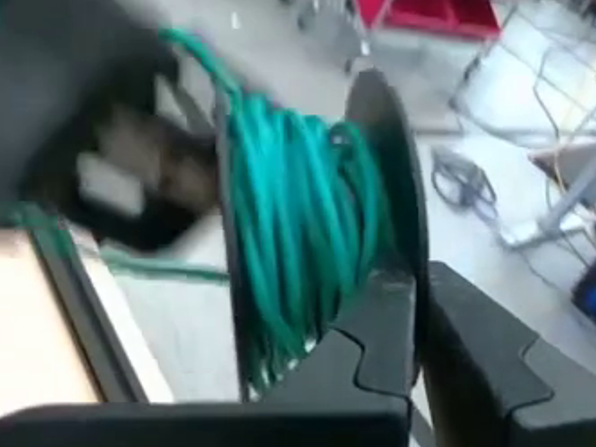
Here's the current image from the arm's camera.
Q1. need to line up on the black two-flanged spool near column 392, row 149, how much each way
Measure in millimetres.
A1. I'd say 4 millimeters left and 20 millimeters up.

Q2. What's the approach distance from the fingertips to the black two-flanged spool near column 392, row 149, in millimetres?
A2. 18 millimeters more.

